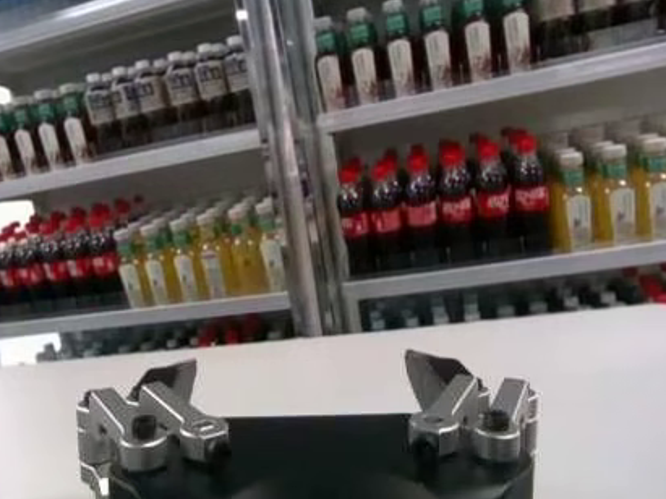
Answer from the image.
[request] Which has the larger depth value, the spot at pixel (582, 123) or the spot at pixel (650, 148)? Tell me briefly.
[reply] The spot at pixel (582, 123) is deeper.
[request] Measure the spot at pixel (650, 148) to the spot at pixel (582, 123), straight line. (Unit: centimeters) Tell me briefly.
[reply] Just about 35 centimeters.
[request] Figure out whether the spot at pixel (597, 104) or the spot at pixel (407, 112) is nearer the camera. Tell me briefly.
[reply] Should be the spot at pixel (407, 112).
[request] how much further back is the spot at pixel (10, 114) compared to the spot at pixel (563, 21)
(Unit: centimeters) Tell me briefly.
[reply] 22 centimeters more distance.
[request] What's the depth to the spot at pixel (516, 125) (centimeters)? Tell me briefly.
[reply] The camera is 137 centimeters from the spot at pixel (516, 125).
[request] From the spot at pixel (516, 125), how far is the spot at pixel (407, 112) (centimeters)? Tell me briefly.
[reply] It's about 42 centimeters.
